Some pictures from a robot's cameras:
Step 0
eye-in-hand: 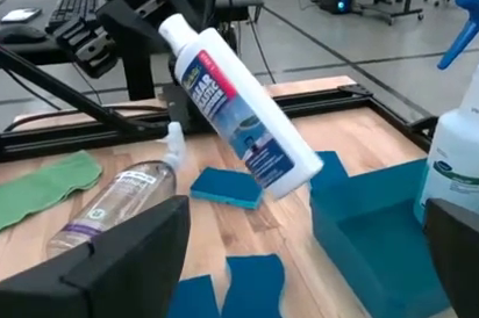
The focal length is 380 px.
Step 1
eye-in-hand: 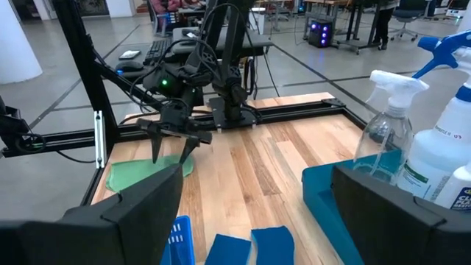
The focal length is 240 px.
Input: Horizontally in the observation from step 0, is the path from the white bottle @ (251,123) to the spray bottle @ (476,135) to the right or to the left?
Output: right
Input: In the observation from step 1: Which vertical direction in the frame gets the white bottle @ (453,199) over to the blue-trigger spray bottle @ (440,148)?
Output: up
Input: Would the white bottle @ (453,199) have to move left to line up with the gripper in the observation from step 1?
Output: yep
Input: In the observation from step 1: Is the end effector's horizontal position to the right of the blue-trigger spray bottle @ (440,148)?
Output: nope
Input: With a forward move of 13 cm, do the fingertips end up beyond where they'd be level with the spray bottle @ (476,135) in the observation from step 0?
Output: nope
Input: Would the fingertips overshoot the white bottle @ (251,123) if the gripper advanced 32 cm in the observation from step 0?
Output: yep
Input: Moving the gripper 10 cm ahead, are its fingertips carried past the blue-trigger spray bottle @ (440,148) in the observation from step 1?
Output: nope
